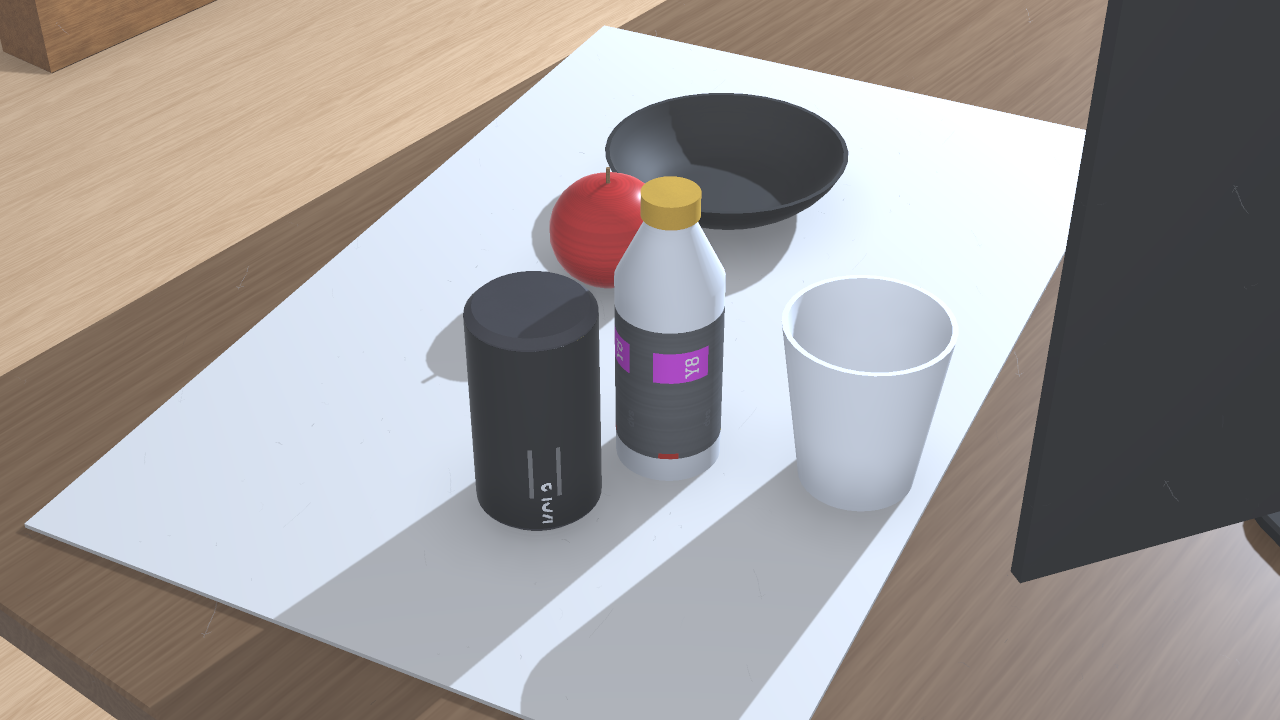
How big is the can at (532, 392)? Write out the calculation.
Physical span ~ 13.3 cm
Edges: (530, 271), (535, 530)
Span in pixels = sqrt((535 - 530)**2 + (530 - 271)**2) = 259 px
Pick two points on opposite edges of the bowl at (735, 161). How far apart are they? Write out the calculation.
Physical span ~ 15.7 cm
Edges: (607, 161), (847, 161)
Span in pixels = 847 - 607 = 240 px
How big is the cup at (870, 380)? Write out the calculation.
Physical span ~ 12.2 cm
Edges: (870, 275), (870, 510)
Span in pixels = 510 - 275 = 235 px
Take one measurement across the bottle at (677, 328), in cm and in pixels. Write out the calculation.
Physical span ~ 5.5 cm
Edges: (615, 328), (723, 328)
Span in pixels = 723 - 615 = 108 px
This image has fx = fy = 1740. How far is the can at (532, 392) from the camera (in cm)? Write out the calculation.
Distance from the camera = focal length * physical span / span in pixels = 1740 * 13.3 / 259 = 89.4 cm
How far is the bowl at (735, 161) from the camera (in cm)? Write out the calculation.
Distance from the camera = focal length * physical span / span in pixels = 1740 * 15.7 / 240 = 113.8 cm
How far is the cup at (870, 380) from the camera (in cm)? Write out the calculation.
Distance from the camera = focal length * physical span / span in pixels = 1740 * 12.2 / 235 = 90.3 cm
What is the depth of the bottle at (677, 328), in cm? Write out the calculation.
Distance from the camera = focal length * physical span / span in pixels = 1740 * 5.5 / 108 = 88.6 cm
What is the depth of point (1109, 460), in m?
0.722
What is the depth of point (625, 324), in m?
0.879
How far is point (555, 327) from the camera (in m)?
0.829
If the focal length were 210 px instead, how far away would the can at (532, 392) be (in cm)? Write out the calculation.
Distance from the camera = focal length * physical span / span in pixels = 210 * 13.3 / 259 = 10.8 cm
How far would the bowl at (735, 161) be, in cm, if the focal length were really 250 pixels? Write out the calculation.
Distance from the camera = focal length * physical span / span in pixels = 250 * 15.7 / 240 = 16.4 cm
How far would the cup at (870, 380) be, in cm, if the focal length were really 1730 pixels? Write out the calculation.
Distance from the camera = focal length * physical span / span in pixels = 1730 * 12.2 / 235 = 89.8 cm
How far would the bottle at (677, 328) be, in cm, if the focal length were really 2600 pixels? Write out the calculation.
Distance from the camera = focal length * physical span / span in pixels = 2600 * 5.5 / 108 = 132.4 cm
